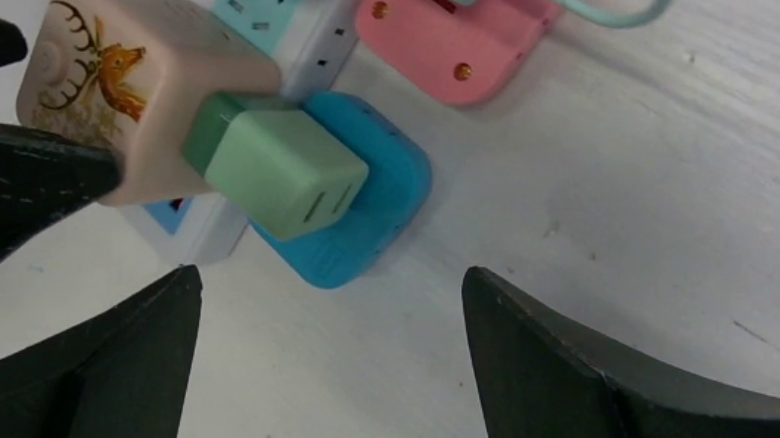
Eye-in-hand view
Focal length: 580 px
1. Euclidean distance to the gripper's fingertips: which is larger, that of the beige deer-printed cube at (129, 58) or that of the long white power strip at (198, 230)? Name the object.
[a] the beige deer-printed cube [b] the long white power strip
[b] the long white power strip
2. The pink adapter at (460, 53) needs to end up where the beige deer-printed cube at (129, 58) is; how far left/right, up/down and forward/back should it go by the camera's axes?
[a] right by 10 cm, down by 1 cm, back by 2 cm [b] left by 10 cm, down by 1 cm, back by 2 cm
[b] left by 10 cm, down by 1 cm, back by 2 cm
